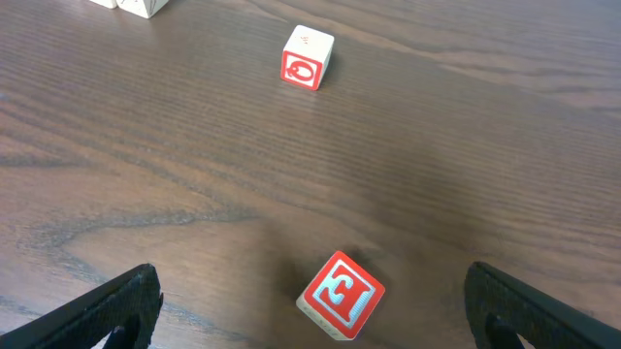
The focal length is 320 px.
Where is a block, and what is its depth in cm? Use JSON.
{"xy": [343, 292], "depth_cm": 15.0}
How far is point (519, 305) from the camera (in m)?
0.07
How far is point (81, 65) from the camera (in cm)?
22.3
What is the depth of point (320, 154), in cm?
21.7
